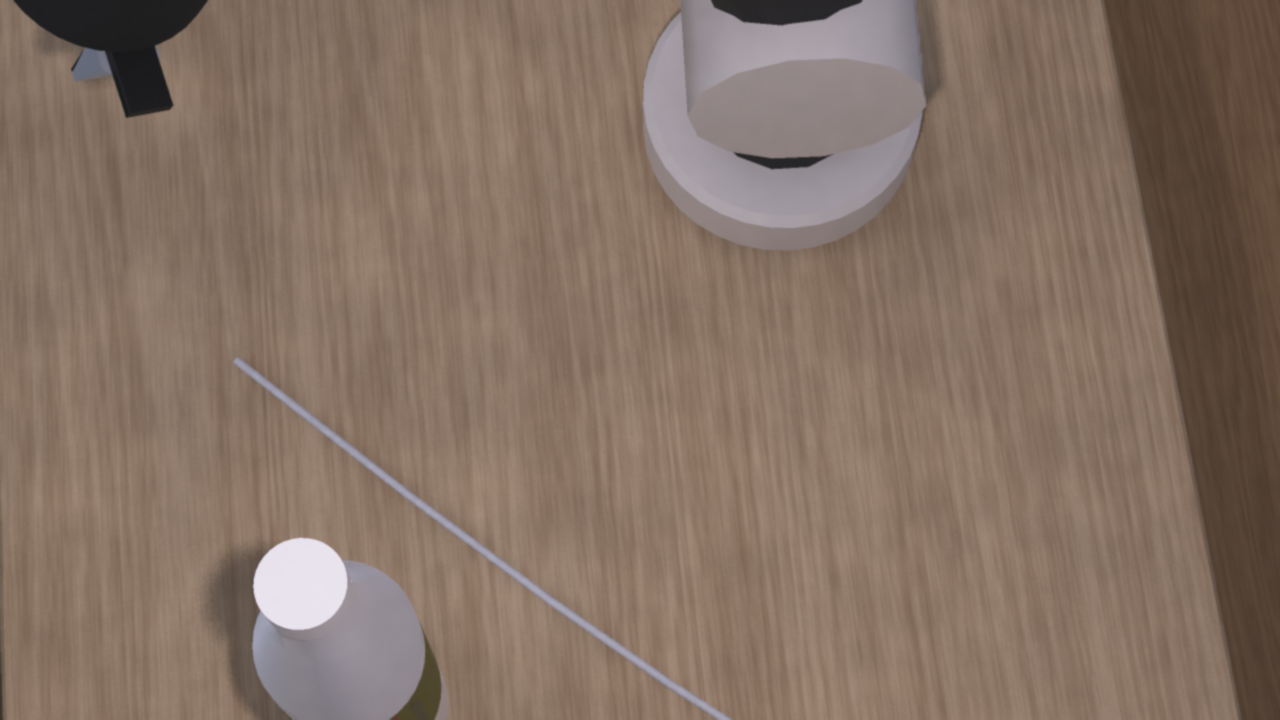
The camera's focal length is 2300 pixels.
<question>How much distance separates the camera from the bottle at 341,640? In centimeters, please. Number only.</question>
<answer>76.8</answer>
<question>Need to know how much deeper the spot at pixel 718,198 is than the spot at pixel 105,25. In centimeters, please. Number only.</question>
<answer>17.8</answer>
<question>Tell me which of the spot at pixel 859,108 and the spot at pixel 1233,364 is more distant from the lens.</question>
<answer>spot at pixel 1233,364</answer>
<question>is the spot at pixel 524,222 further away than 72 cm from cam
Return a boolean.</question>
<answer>True</answer>
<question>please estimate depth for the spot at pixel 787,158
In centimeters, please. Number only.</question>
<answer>98.7</answer>
